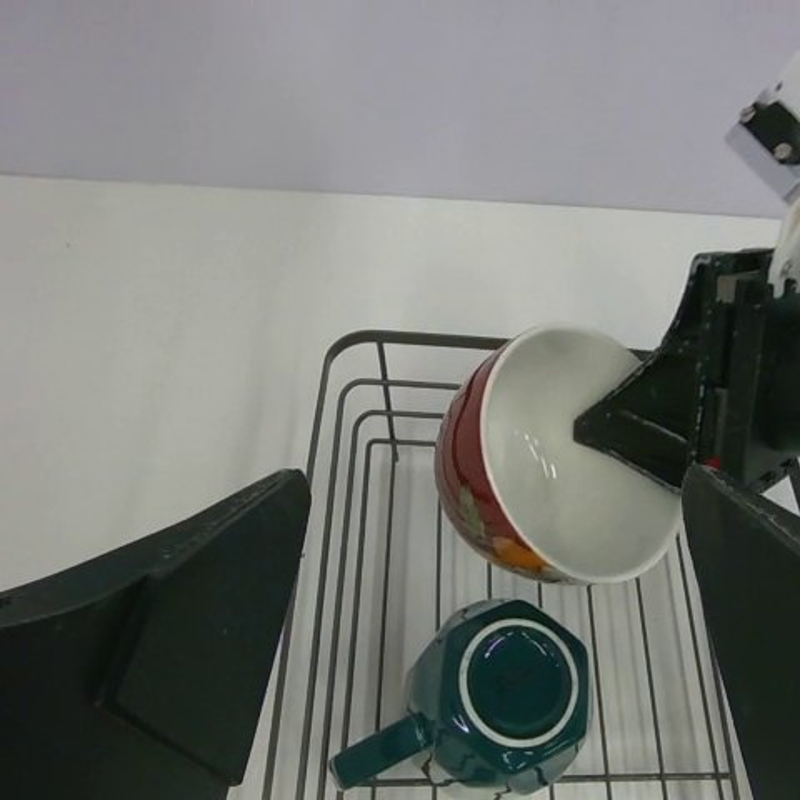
Question: If this image were displayed mirrored, would the big red patterned cup located at column 555, row 512 show up on the left or right half?
Answer: left

Question: To group a napkin with the big red patterned cup located at column 555, row 512, which side of the photo, left or right, should it be placed on?
Answer: right

